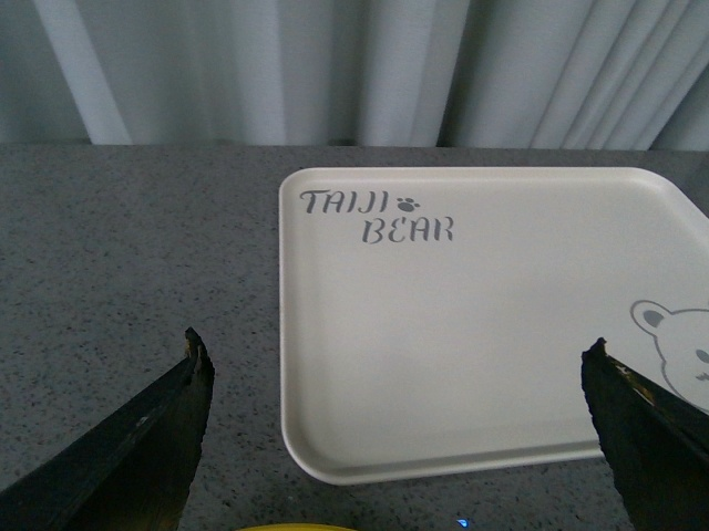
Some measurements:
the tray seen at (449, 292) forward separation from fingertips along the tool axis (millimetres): 201
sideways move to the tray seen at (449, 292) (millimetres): right: 62
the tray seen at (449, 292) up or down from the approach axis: down
